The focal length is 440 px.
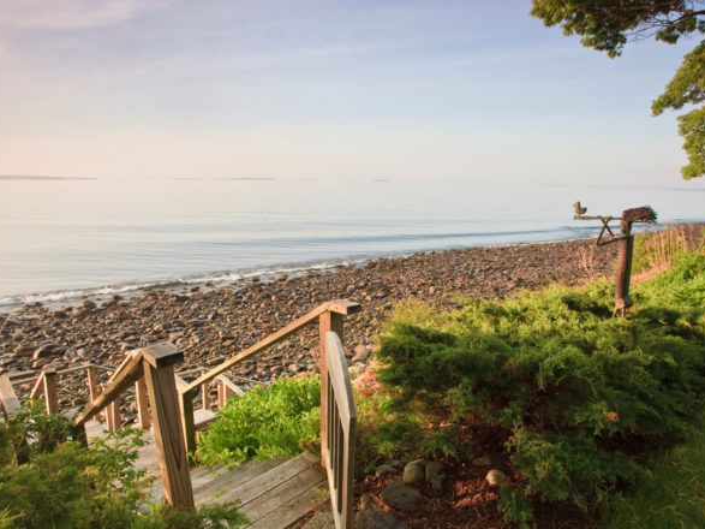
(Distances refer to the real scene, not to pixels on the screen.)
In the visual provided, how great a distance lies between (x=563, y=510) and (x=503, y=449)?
22.7 inches

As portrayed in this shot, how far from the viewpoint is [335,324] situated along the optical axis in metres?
3.18

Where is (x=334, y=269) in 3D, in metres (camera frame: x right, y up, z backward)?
(-0.84, -0.27, -21.45)

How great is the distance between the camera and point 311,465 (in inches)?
136

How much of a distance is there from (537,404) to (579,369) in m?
0.42

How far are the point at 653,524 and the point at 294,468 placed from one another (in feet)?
7.85

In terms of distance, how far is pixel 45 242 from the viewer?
106 feet

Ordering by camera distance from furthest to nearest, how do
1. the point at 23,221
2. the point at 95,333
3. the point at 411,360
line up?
the point at 23,221, the point at 95,333, the point at 411,360

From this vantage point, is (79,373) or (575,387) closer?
(575,387)

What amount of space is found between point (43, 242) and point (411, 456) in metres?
37.1

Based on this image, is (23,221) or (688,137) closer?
(688,137)

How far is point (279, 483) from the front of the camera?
323cm

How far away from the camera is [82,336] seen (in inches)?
505

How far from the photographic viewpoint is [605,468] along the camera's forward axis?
2551 mm

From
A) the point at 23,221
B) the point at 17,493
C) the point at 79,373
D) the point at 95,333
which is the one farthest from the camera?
the point at 23,221

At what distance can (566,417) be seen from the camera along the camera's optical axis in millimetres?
2639

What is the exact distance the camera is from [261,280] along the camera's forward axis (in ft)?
64.7

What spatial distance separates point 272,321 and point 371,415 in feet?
33.4

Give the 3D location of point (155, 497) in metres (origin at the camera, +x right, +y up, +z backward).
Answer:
(-1.70, -2.02, -3.87)

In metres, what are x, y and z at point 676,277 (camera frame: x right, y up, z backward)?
(5.19, -0.20, -6.73)

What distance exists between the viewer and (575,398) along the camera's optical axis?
267 centimetres

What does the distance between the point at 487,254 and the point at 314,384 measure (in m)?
20.7

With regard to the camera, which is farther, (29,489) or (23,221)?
(23,221)
